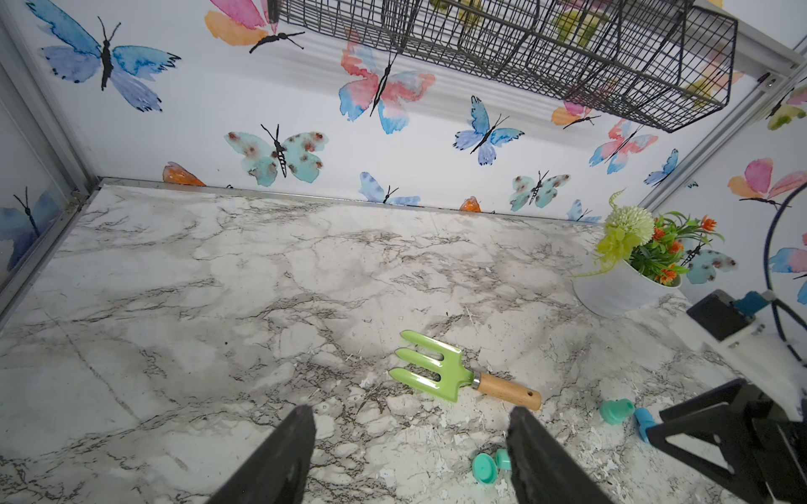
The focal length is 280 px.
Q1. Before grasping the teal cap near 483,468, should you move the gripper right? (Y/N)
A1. Y

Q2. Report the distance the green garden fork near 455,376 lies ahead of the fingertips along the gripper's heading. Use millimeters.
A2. 197 millimeters

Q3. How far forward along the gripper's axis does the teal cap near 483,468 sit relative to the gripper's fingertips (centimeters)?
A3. 11.5 centimeters

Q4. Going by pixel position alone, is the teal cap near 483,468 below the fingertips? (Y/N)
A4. Y

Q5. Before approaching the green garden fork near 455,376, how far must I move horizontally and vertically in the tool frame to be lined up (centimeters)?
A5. right by 6.2 centimeters, down by 20.5 centimeters

